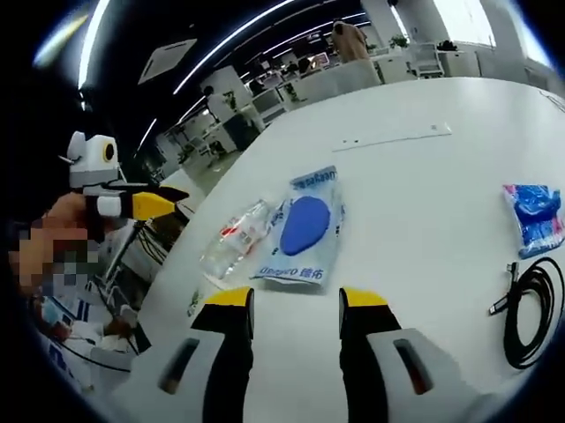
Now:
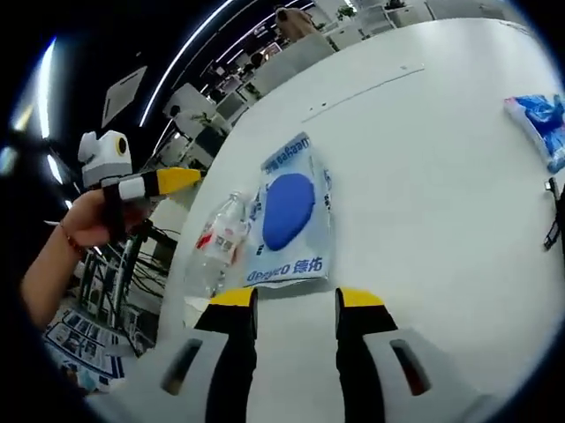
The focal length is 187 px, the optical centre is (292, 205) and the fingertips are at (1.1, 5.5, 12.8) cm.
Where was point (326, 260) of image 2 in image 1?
[325, 273]
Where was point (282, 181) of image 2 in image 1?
[305, 202]
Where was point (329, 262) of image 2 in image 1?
[327, 275]
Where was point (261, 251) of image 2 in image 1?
[276, 253]
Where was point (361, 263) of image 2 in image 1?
[350, 281]
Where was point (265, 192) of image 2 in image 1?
[289, 205]
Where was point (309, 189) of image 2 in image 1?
[326, 215]
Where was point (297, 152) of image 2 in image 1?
[324, 181]
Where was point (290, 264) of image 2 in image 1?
[298, 269]
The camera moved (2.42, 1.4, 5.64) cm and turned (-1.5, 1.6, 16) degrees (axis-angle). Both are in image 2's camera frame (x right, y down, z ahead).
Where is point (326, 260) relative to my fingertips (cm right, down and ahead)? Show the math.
In image 1: (325, 273)
Lens distortion: too large to triangulate
Estimated depth ≈ 15.0 cm
Right of the camera ≈ 2.8 cm
Down from the camera ≈ 4.6 cm
Offset = (right, down, depth) - fingertips = (2.8, 4.6, 15.0) - (1.1, 5.5, 12.8) = (1.7, -0.9, 2.2) cm
Between the fingers? no
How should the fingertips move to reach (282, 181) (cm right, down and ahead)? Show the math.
In image 1: (305, 202)
Lens distortion: small
Without the rotation = (305, 202) rotated by (1.5, -1.6, -16) degrees = (298, 194)
Shift in x = 298 - 282 = 16 px
Pixels from centre = 298 - 292 = 6 px
Depth = (focal length · move right - pixels from centre · move ahead) / shift = (187 · 2.42 - 6 · 5.64) / 16 = (452.54 - 33.84) / 16 = 418.7 / 16 = 26.2 cm
Right of the camera = (x - centre x) · depth / focal length = (282 - 292) · 26.2 / 187 = -1.4 cm
Down from the camera = (y - centre y) · depth / focal length = (181 - 205) · 26.2 / 187 = -3.4 cm
Offset = (right, down, depth) - fingertips = (-1.4, -3.4, 26.2) - (1.1, 5.5, 12.8) = (-2.5, -8.9, 13.4) cm
Between the fingers? no
